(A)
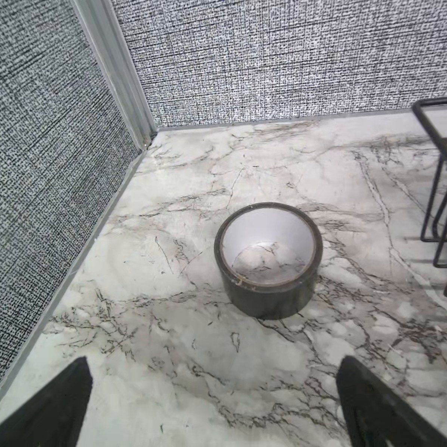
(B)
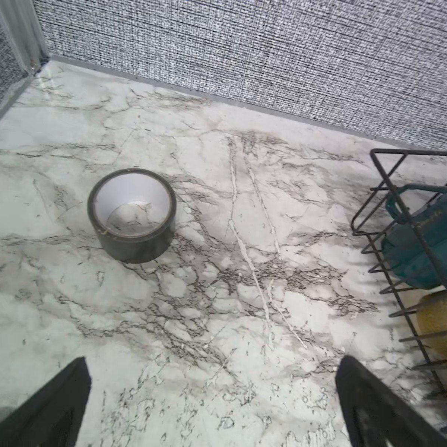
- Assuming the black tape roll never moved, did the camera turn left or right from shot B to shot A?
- Left
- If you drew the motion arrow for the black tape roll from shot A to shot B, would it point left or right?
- Left
